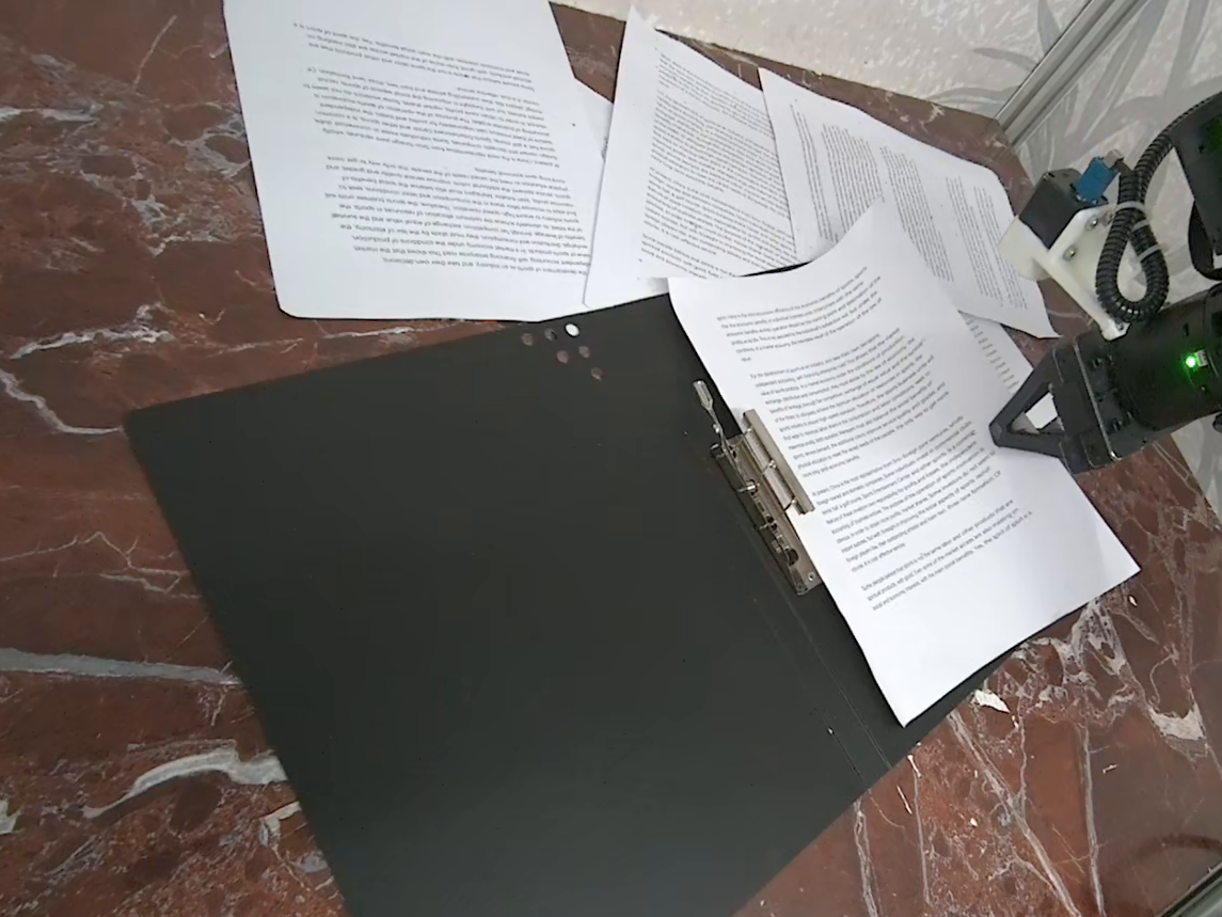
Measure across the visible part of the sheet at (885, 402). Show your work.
Physical size ≈ 30.4 cm
Opposite edges: (810, 263), (1017, 643)
Size in pixels = √((1017 − 810)² + (643 − 263)²) = 433 px
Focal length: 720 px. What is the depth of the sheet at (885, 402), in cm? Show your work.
Depth = focal length × physical size ÷ size in pixels = 720 × 30.4 ÷ 433 = 50.5 cm
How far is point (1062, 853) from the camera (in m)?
0.441
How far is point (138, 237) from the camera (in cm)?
33.4
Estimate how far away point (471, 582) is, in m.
0.340
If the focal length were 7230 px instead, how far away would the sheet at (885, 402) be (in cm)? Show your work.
Depth = focal length × physical size ÷ size in pixels = 7230 × 30.4 ÷ 433 = 507.6 cm
